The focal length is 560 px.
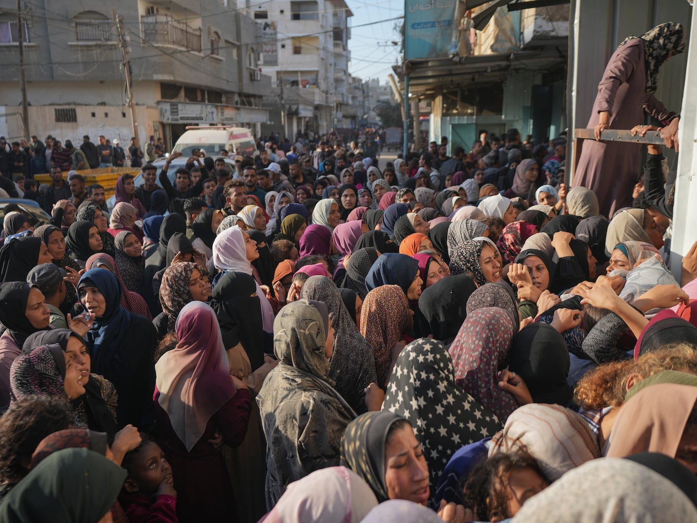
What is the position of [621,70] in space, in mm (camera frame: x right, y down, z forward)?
(2188, -1525, 4486)

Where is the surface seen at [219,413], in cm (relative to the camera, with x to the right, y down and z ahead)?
(-61, 72, 267)

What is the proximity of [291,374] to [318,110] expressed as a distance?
53394 millimetres

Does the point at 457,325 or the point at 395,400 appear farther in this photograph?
the point at 457,325

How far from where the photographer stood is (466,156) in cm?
1143

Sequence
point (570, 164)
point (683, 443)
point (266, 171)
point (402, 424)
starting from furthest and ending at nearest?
point (266, 171) → point (570, 164) → point (402, 424) → point (683, 443)

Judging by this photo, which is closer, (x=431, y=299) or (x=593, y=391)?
(x=593, y=391)

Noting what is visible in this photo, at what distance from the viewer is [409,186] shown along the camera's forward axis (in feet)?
27.8

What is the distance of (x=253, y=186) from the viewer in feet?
25.1

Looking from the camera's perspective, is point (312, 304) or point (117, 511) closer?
point (117, 511)

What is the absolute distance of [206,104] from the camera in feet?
90.0

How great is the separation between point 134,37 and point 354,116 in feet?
157

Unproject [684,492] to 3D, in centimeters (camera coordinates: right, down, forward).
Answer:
(73, 50, 121)

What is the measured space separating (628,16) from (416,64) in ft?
19.1

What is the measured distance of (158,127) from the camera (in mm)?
25384

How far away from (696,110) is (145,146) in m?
23.0

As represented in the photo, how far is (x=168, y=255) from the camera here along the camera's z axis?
14.8 feet

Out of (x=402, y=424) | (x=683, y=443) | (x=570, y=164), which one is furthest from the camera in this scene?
(x=570, y=164)

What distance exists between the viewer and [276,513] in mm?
1624

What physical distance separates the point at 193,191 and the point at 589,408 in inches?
298

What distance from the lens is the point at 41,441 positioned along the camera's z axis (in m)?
1.88

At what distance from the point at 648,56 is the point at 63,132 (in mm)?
24765

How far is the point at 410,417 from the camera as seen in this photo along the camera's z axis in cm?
211
